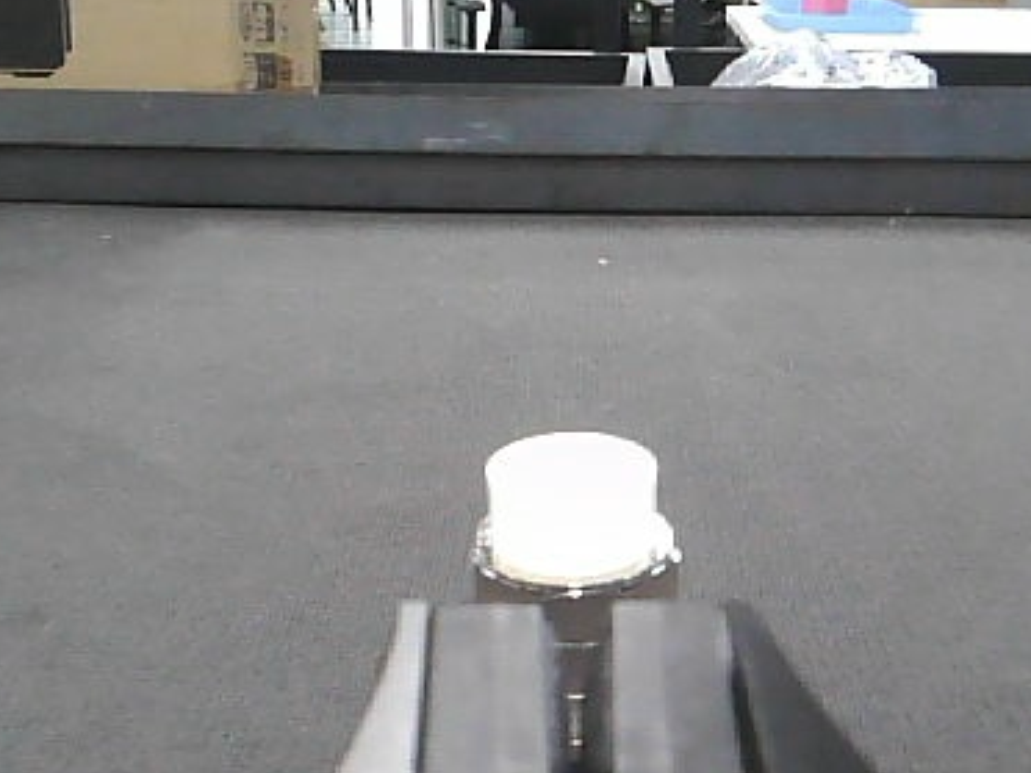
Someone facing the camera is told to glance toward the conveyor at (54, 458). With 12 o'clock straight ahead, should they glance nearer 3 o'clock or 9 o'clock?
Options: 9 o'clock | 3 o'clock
3 o'clock
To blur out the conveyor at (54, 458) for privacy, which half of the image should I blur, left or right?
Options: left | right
left
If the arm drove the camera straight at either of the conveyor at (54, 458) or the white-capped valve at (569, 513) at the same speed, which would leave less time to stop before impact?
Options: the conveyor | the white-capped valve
the white-capped valve
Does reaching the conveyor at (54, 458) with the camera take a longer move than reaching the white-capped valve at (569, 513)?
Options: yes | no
yes
